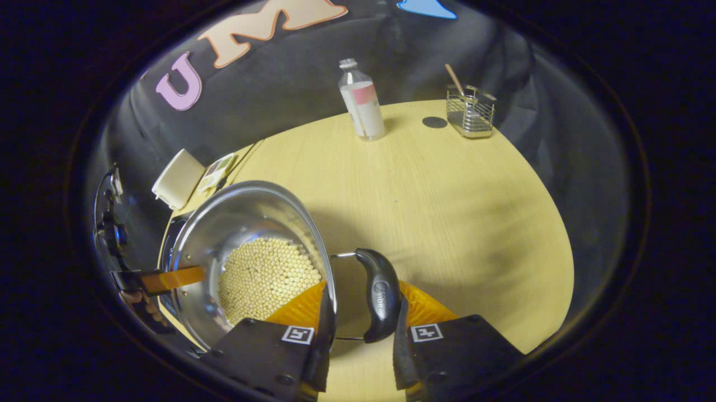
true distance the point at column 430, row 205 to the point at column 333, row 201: 5.9 inches.
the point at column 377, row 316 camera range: 3.5 inches.
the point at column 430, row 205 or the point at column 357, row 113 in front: The point at column 430, row 205.
